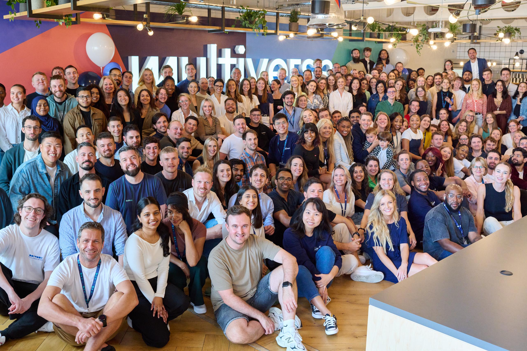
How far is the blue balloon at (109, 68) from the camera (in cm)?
795.3
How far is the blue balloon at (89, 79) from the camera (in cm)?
735.9
